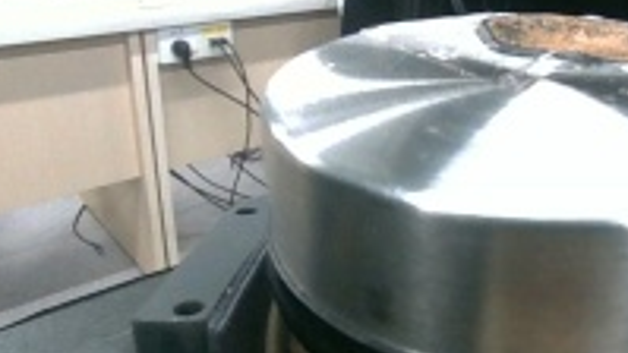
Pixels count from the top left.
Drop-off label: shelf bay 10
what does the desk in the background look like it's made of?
It looks like light wood or wood-effect board.
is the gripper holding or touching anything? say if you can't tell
Can't tell from this view
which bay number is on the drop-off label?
Bay 10
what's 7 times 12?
84
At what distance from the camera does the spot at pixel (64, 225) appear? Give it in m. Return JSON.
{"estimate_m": 2.1}
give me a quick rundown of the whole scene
A big, shiny, round metal object fills the right side, with a rough brownish patch on top. A dark grey part with holes sits beside it. Behind are light wood-look desks, with a power strip and loose black cables.
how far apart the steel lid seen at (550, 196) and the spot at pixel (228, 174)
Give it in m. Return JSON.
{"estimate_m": 1.9}
